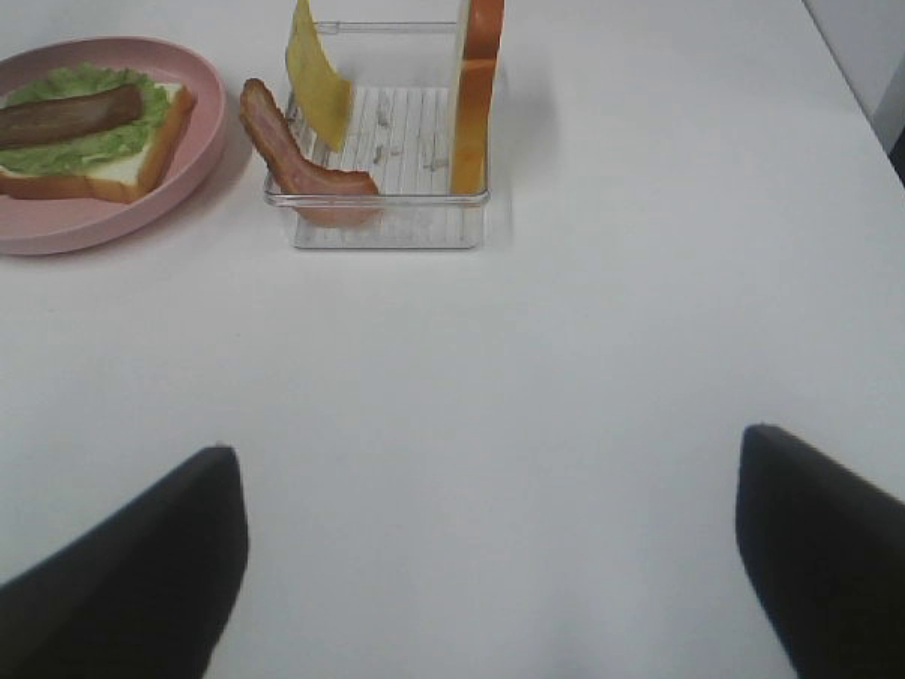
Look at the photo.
As seen in the picture, which way should the gripper move horizontally to make room between itself and the tray seen at 381,221? Return JSON.
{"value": "right"}
Determine whether a 6 inches forward translation of the gripper leaves the fingertips short of the point level with the tray seen at 381,221. Return JSON.
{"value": true}
Direction in the image for moving the bread slice seen at 481,71 to the tray seen at 381,221? Answer up or down. Return JSON.
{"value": "down"}
